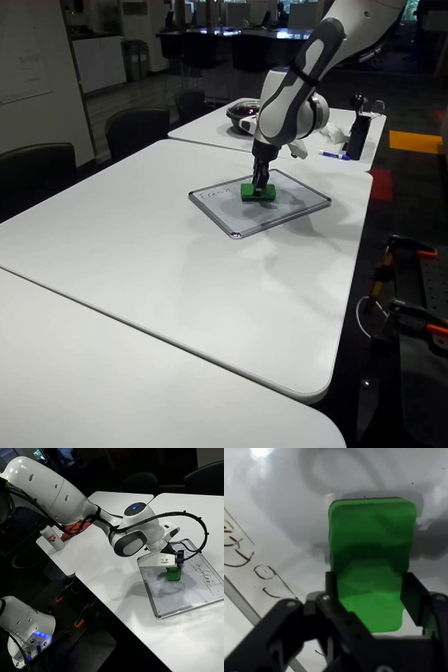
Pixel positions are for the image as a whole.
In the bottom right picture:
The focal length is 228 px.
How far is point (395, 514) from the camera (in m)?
0.14
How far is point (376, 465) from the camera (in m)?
0.16
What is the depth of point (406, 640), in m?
0.10
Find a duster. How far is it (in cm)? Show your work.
Position in the image: (373, 519)
Endpoints: (331, 566), (409, 565)
Apparent size = sqrt((409 - 331)^2 + (566 - 565)^2) = 78 px
True size ≈ 5.4 cm
Distance = focal length * true size / apparent size = 228 * 5.4 / 78 = 15.8 cm
